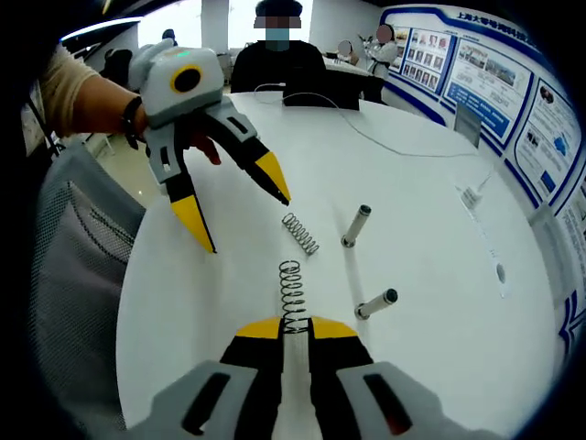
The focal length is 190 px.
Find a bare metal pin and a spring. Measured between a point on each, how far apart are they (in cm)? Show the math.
Bare metal pin: at (349, 238), depth ≈ 20.2 cm
Spring: at (289, 220), depth ≈ 21.2 cm
Gap across the image ≈ 6.7 cm
Depth gap = 21.2 − 20.2 = 1.0 cm
Straight-line distance = √(gap across the image² + depth gap²) = √(6.7² + 1.0²) = 6.8 cm
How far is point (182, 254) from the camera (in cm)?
18.7
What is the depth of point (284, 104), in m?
0.459
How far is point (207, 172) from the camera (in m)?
0.266
